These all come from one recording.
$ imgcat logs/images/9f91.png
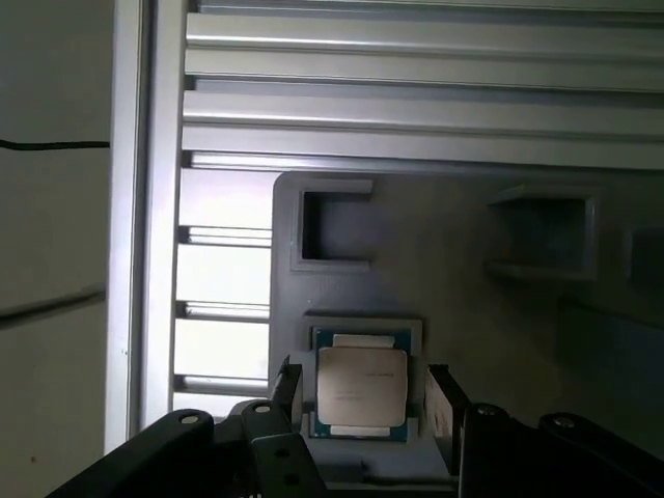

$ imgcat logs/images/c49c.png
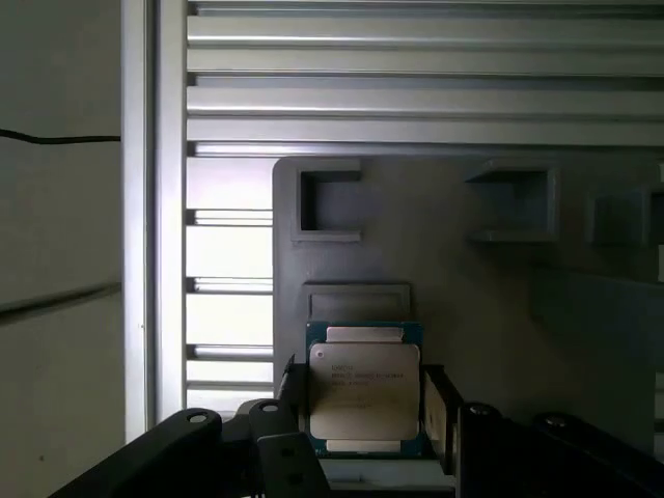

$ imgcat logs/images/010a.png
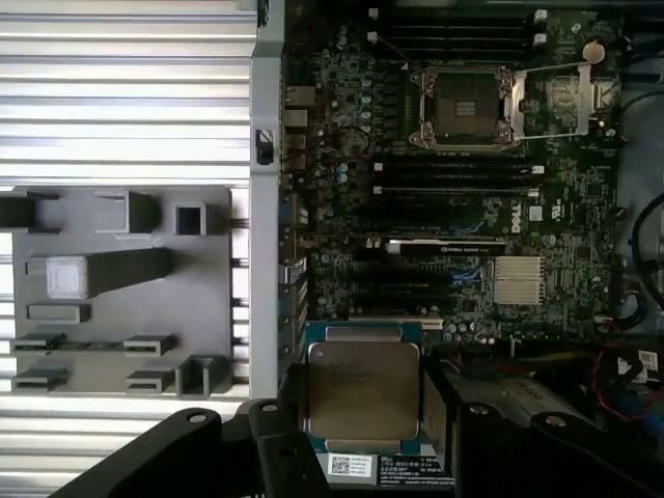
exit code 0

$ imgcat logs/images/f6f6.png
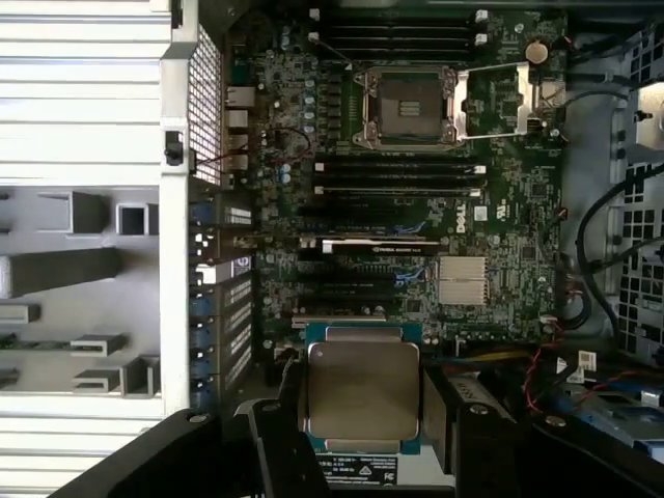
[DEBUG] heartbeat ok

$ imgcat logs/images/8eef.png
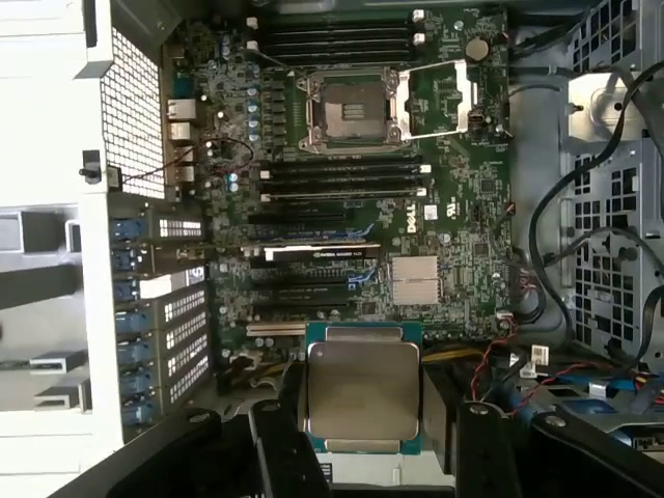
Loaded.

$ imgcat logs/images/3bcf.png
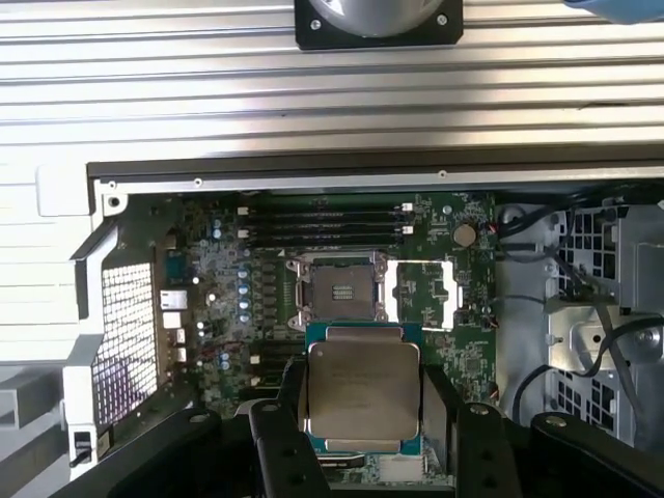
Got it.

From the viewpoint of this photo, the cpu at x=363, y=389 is 15.8 centimetres away.
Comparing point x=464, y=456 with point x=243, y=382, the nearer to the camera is point x=464, y=456.
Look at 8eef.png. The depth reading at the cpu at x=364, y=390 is 15.8 centimetres.
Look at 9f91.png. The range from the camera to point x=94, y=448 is 107.6 centimetres.
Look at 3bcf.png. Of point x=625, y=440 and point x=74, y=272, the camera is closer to point x=74, y=272.
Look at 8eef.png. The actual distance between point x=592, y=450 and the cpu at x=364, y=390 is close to 8.2 centimetres.
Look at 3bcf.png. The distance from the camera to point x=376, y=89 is 36.9 centimetres.
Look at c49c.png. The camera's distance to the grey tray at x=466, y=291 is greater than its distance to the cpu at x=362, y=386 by 7.5 centimetres.
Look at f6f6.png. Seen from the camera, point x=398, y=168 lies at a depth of 37.7 centimetres.
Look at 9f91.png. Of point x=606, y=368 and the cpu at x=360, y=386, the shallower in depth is point x=606, y=368.
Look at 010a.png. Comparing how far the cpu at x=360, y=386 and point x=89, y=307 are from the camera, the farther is point x=89, y=307.
